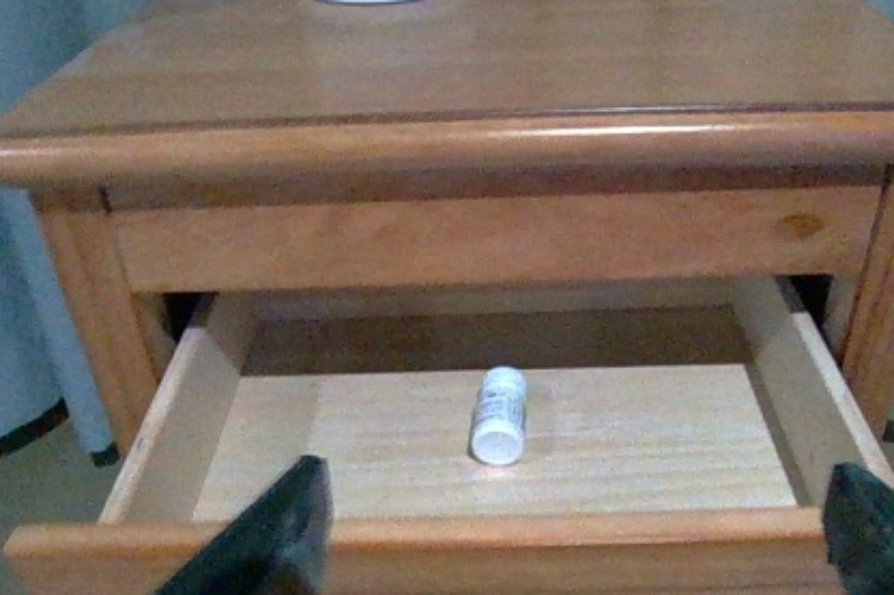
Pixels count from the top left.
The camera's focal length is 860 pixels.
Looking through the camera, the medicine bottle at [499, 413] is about 0.48 metres away.
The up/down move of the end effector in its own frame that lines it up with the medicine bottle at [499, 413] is 0.22 metres down.
